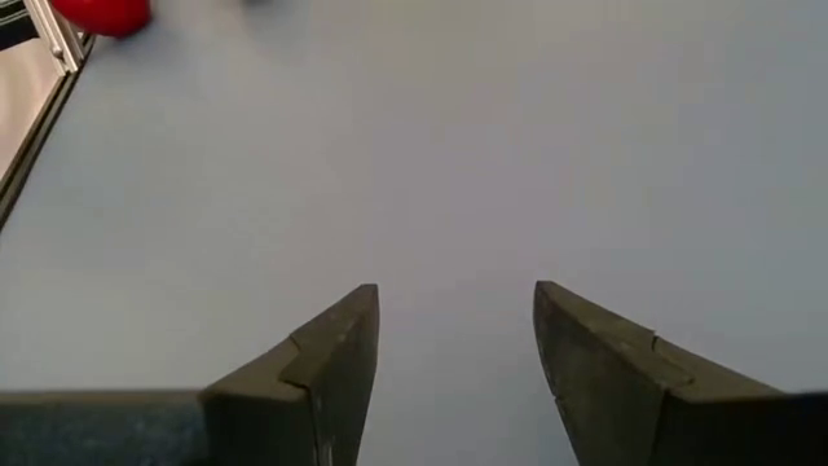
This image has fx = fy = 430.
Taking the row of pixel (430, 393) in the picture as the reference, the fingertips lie above it.
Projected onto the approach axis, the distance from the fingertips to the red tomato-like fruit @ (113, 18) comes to 29 centimeters.
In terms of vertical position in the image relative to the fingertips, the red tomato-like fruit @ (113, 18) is further up.
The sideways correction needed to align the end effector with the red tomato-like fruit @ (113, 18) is 26 centimeters left.
